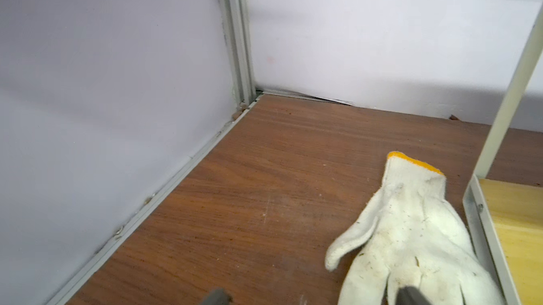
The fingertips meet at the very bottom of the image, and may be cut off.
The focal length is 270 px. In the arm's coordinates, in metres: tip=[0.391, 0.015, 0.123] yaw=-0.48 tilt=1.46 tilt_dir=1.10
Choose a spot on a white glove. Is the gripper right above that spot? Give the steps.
White glove: pixel (408, 244)
Where the gripper would land: below the picture
Error right in the picture ≈ 0.081 m
Error up in the picture ≈ 0.095 m
Picture right, in the arm's axes = (cos(yaw), sin(yaw)) = (cos(-0.48), sin(-0.48)) = (0.887, -0.462)
Picture up, in the arm's axes = (-sin(yaw), cos(yaw)) = (0.462, 0.887)
Move = error right × picture right + error up × picture up = 0.081 × (0.887, -0.462) + 0.095 × (0.462, 0.887) = (0.116, 0.047) m
New position = tip + move = (0.391, 0.015) + (0.116, 0.047) = (0.507, 0.062) m
Length of the move = √(0.116² + 0.047²) = 0.125 m
Lined up (within 0.02 m)? 0.125 ≥ 0.02, so no
